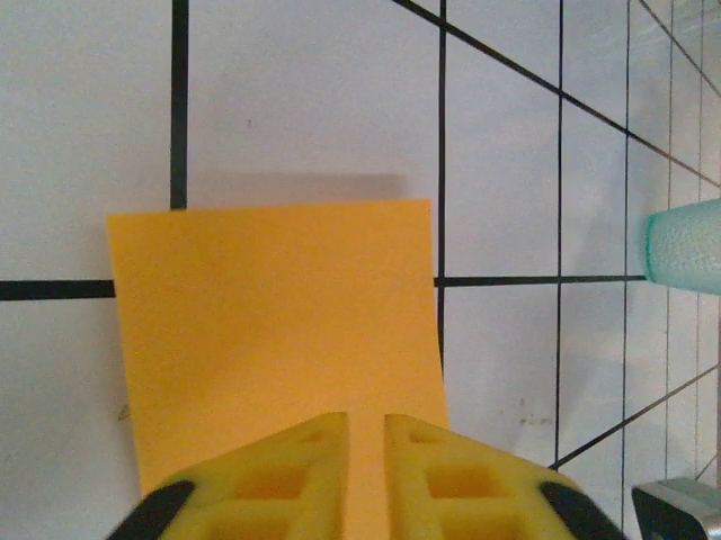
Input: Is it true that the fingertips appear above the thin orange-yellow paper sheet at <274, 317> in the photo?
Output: no
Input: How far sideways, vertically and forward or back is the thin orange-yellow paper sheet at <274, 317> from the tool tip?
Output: left by 25 mm, up by 7 mm, forward by 35 mm
